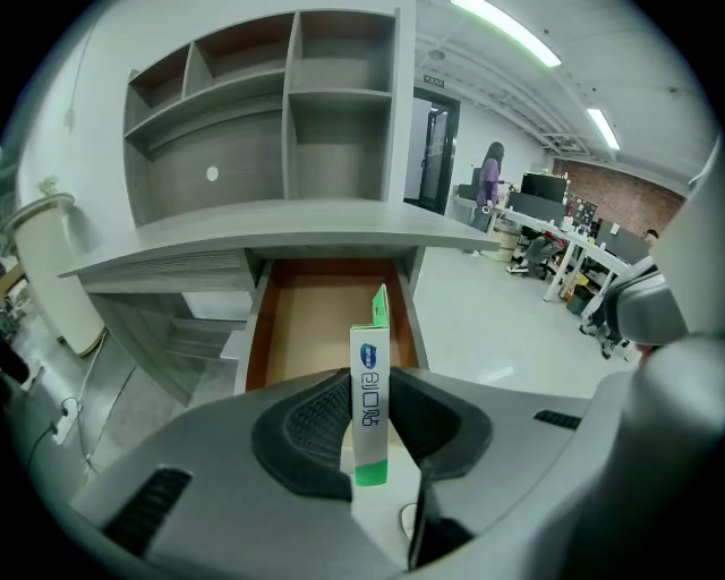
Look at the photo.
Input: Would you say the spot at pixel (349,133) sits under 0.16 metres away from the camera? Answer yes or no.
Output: No
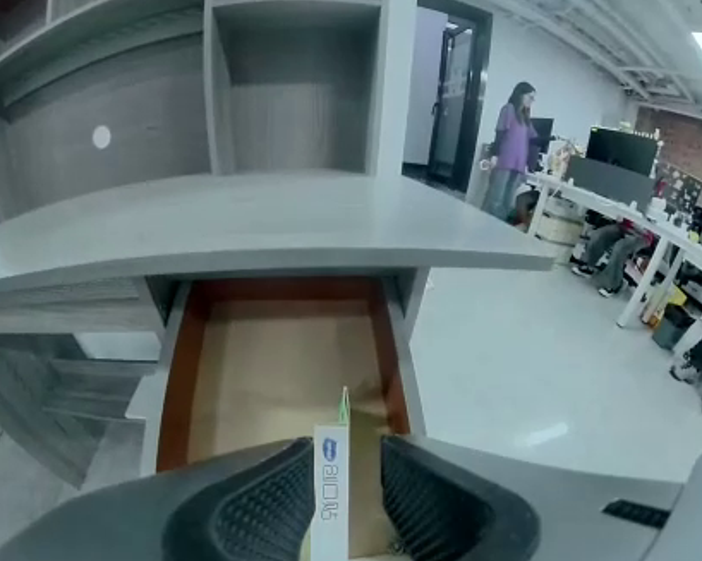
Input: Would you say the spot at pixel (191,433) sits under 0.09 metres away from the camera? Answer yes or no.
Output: No
